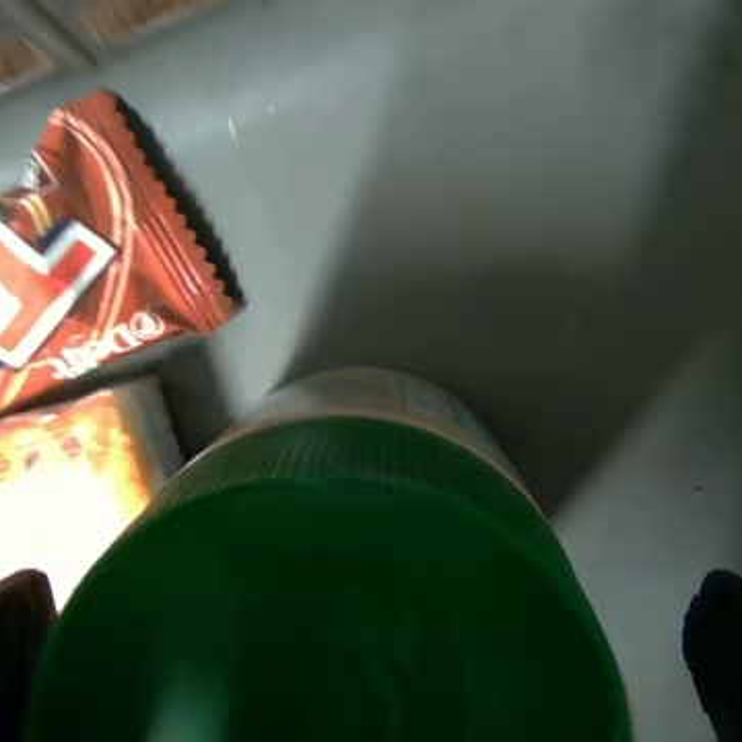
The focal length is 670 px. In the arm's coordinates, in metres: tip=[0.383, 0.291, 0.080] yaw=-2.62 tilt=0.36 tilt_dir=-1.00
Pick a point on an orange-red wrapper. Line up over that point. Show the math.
Orange-red wrapper: pixel (42, 287)
Spot straight below the gripper: (360, 608)
Error right in the picture ≈ -0.063 m
Error up in the picture ≈ 0.045 m
Picture right, in the arm's axes = (cos(yaw), sin(yaw)) = (cos(-2.62), sin(-2.62)) = (-0.867, -0.498)
Picture up, in the arm's axes = (-sin(yaw), cos(yaw)) = (0.498, -0.867)
Move = error right × picture right + error up × picture up = -0.063 × (-0.867, -0.498) + 0.045 × (0.498, -0.867) = (0.077, -0.008) m
Target = tip + move = (0.383, 0.291) + (0.077, -0.008) = (0.460, 0.283) m
Distance to move = √(0.077² + (-0.008)²) = 0.077 m
Lined up before moving (within 0.02 m)? 0.077 ≥ 0.02, so no
